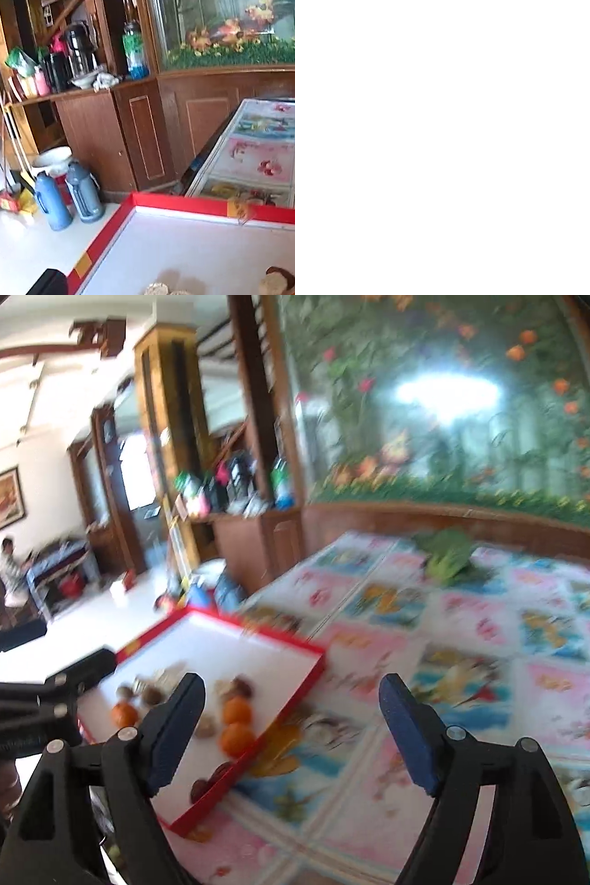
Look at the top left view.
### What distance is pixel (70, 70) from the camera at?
~1.71 meters.

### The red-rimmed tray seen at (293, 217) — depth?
~0.30 meters.

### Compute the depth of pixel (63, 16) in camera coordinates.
~1.86 meters.

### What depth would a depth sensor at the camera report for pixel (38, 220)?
~1.86 meters.

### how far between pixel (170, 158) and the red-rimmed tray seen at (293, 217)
~1.42 meters.

